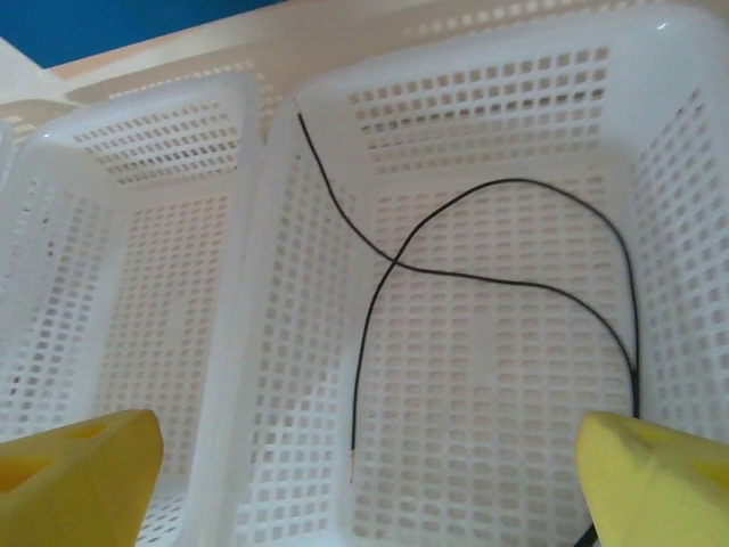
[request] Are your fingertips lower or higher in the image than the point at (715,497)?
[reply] higher
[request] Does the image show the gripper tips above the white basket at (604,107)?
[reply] no
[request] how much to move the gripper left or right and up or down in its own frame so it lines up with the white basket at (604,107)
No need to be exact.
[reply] right: 15 centimeters, up: 4 centimeters
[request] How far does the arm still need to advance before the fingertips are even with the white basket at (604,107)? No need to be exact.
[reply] 24 centimeters
